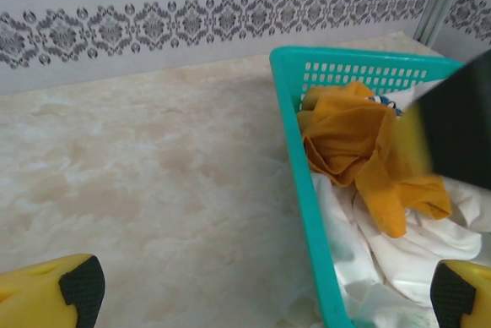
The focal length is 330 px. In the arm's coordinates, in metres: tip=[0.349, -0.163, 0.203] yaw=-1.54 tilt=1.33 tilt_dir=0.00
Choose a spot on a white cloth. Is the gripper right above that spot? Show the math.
White cloth: at (413, 259)
Where the gripper would land: below the image
Offset right in the image ≈ 0.137 m
Offset up in the image ≈ 0.100 m
Image right, in the arm's axes = (cos(yaw), sin(yaw)) = (cos(-1.54), sin(-1.54)) = (0.031, -1.000)
Image up, in the arm's axes = (-sin(yaw), cos(yaw)) = (1.000, 0.031)
Move = offset right * image right + offset up * image up = 0.137 * (0.031, -1.000) + 0.100 * (1.000, 0.031) = (0.104, -0.134) m
Target = tip + move = (0.349, -0.163) + (0.104, -0.134) = (0.453, -0.297) m
Distance to move = sqrt(0.104^2 + (-0.134)^2) = 0.170 m
Lined up (within 0.02 m)? 0.170 >= 0.02, so no
